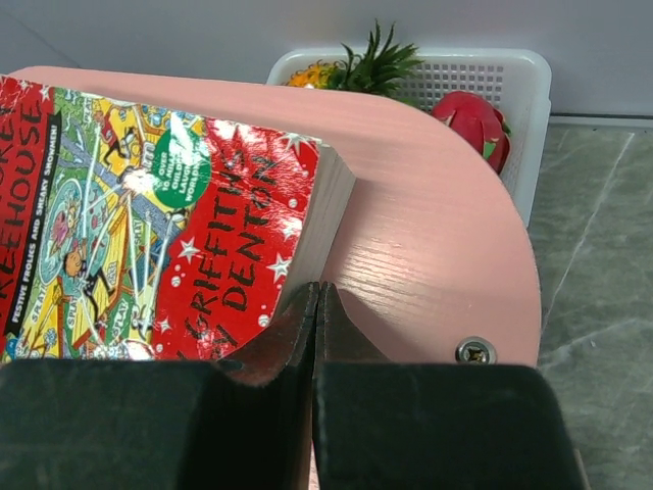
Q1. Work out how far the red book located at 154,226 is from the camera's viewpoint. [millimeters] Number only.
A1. 156

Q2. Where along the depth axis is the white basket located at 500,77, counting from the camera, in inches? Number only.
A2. 18.1

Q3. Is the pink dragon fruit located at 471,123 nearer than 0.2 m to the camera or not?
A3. no

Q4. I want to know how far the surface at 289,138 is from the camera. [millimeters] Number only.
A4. 136

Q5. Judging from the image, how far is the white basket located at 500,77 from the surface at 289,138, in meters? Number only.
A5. 0.415

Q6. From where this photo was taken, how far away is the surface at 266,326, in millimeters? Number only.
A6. 132

